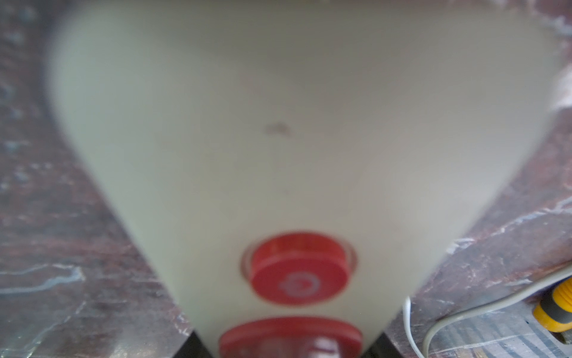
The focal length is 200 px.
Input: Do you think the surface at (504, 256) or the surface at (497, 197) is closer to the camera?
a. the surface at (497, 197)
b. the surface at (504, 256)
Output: a
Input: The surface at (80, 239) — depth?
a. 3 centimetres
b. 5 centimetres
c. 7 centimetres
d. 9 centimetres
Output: c
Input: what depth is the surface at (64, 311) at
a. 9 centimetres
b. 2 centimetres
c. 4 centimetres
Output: a
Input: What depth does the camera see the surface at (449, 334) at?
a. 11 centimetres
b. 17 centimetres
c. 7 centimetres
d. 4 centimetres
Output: b
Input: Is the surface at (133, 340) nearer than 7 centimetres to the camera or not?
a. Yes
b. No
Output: b
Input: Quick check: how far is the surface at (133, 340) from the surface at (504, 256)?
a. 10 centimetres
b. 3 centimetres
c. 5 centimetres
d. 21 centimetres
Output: d
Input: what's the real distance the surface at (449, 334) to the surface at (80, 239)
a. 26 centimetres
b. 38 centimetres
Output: a
